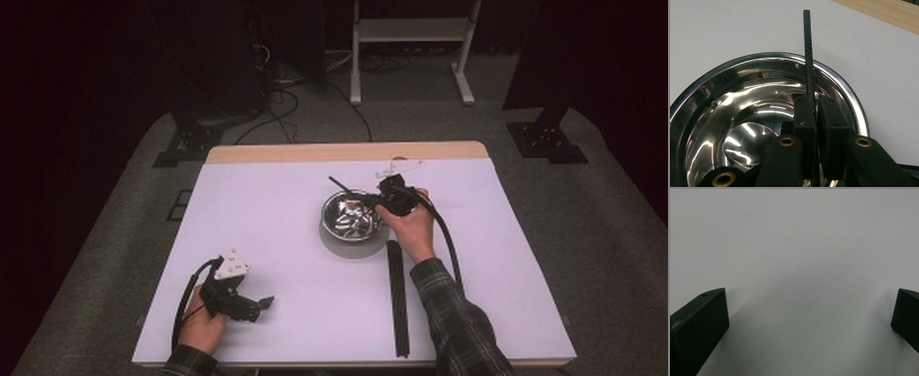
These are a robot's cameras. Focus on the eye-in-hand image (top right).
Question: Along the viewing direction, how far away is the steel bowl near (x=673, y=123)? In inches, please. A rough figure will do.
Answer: about 5 in

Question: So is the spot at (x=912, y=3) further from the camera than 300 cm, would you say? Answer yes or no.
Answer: no

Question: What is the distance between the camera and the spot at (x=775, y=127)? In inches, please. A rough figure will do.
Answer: about 6 in

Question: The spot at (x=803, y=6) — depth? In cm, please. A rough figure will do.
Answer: about 29 cm

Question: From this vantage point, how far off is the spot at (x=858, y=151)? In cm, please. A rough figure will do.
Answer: about 7 cm

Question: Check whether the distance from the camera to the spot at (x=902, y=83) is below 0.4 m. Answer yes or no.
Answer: yes

